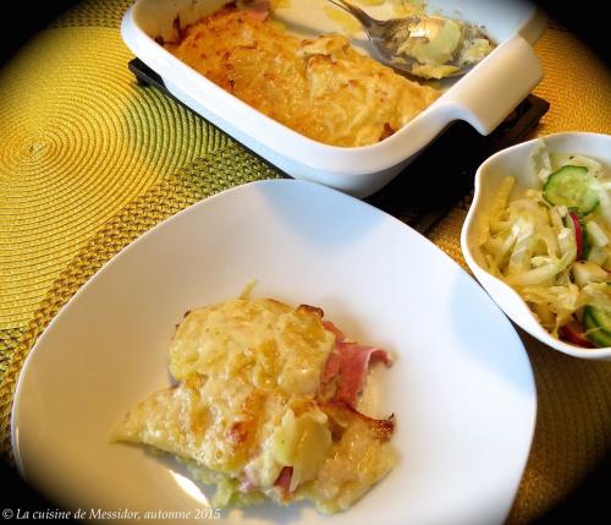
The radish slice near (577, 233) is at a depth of 0.534 m.
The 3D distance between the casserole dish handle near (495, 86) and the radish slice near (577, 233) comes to 0.115 m.
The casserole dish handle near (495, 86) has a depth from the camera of 0.584 m.
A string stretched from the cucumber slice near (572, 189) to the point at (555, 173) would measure 0.014 m.
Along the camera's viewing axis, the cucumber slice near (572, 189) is 0.551 m out.
